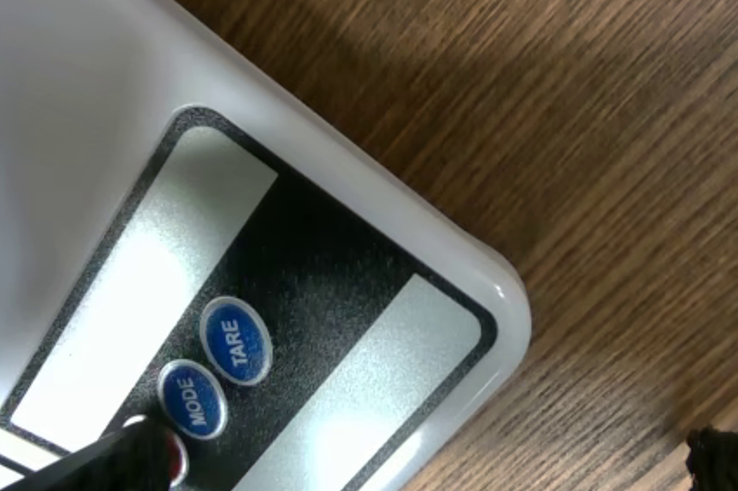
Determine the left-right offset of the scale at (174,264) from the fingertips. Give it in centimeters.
Something like 3.9 centimeters to the left.
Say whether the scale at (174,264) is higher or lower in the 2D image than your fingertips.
The scale at (174,264) is higher in the 2D image.
